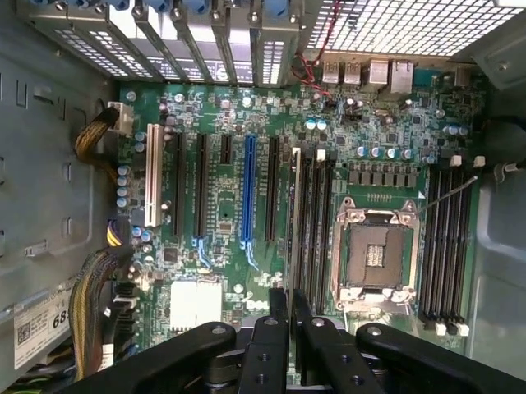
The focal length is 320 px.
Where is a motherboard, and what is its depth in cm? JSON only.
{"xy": [255, 190], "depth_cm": 28.4}
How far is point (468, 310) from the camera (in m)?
0.290
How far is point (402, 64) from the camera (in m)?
0.250
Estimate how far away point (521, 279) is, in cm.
24.2
